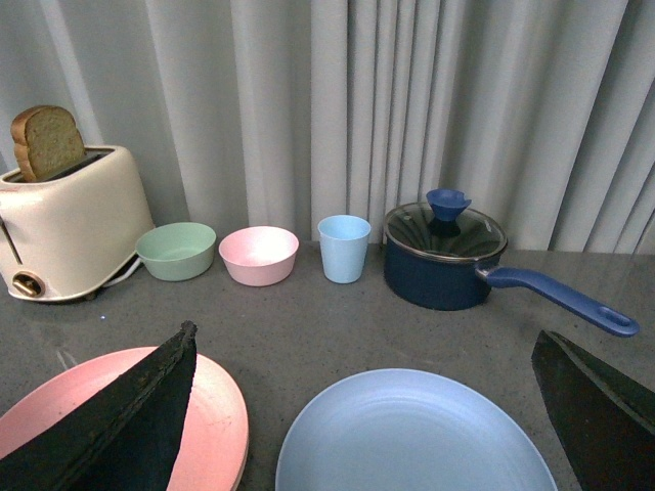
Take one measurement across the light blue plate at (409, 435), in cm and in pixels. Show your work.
True size: about 20.8 cm
Edges: (289, 429), (522, 429)
Size in the image = 522 - 289 = 233 px
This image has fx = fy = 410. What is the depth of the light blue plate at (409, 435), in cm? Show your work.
Distance from the camera = focal length * true size / size in the image = 410 * 20.8 / 233 = 36.6 cm
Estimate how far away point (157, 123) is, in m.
0.647
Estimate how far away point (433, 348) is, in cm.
48.4
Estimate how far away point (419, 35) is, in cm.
52.8
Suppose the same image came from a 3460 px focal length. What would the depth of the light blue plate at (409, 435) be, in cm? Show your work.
Distance from the camera = focal length * true size / size in the image = 3460 * 20.8 / 233 = 308.9 cm
